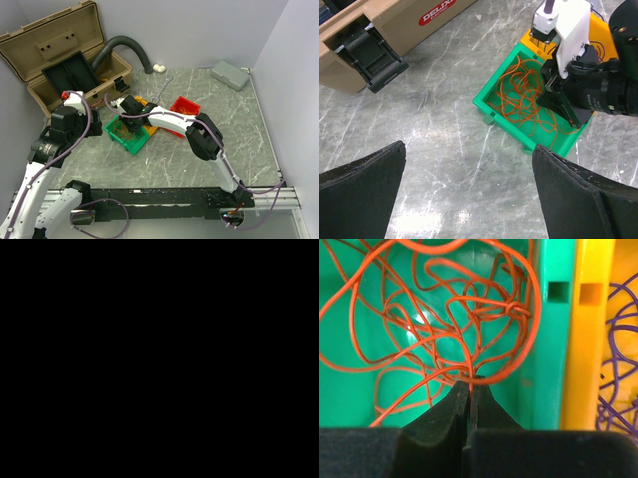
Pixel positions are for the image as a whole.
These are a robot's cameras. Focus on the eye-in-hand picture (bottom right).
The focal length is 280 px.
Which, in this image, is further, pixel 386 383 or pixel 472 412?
pixel 386 383

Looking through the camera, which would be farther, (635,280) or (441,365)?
(441,365)

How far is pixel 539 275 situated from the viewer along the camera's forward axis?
0.09 m

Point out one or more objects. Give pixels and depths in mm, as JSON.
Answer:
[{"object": "yellow plastic bin", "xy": [585, 360], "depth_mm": 91}]

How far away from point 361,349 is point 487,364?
0.08m

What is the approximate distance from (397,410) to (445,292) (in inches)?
3.41

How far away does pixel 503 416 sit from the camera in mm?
90

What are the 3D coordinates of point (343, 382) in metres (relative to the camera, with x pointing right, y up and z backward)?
(-0.074, -0.013, -0.155)

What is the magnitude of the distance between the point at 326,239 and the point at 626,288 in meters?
0.15

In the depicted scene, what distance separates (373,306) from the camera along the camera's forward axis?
0.17 metres

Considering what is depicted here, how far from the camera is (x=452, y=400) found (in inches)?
4.13

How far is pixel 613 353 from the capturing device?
161mm

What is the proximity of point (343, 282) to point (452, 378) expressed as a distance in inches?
3.19

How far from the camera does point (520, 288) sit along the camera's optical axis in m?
0.15

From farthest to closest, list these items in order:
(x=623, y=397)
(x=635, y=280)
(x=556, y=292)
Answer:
(x=623, y=397) > (x=635, y=280) > (x=556, y=292)

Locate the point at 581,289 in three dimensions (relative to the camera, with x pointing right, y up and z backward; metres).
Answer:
(0.031, 0.021, -0.084)

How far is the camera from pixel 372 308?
0.17 m

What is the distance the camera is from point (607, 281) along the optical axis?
3.26 inches
